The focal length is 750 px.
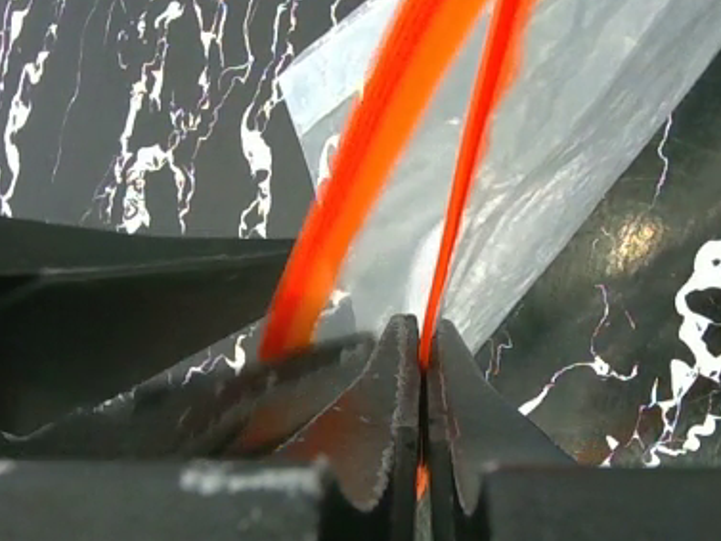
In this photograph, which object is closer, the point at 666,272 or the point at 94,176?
the point at 666,272

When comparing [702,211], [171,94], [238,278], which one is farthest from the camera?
[171,94]

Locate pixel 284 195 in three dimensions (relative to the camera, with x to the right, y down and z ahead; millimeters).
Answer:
(-34, -34, 346)

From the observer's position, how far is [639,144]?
245 mm

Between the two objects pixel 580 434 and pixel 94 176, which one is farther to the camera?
pixel 94 176

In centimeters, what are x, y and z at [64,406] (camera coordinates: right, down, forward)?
(-6.0, 2.8, 16.1)

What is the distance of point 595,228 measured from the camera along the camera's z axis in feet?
0.83

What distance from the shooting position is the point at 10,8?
0.50 metres

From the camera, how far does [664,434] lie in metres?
0.24

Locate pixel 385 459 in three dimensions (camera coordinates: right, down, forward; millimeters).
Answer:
(3, 20, 80)

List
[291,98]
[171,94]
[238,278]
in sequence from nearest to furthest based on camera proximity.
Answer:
[238,278], [291,98], [171,94]

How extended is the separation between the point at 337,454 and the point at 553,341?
0.629 feet

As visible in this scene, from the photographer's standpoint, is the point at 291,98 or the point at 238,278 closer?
the point at 238,278

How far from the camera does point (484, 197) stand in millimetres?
283

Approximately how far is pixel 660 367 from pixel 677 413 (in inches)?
0.61

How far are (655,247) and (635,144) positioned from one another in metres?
0.04

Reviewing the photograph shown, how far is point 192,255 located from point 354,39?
19.8cm

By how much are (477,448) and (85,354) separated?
94mm

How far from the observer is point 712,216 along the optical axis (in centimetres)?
22.8

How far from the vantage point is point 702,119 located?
0.755 ft

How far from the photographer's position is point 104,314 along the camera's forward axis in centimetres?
14.4

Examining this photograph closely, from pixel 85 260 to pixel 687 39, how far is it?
197 millimetres

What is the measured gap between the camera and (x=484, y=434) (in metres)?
0.09
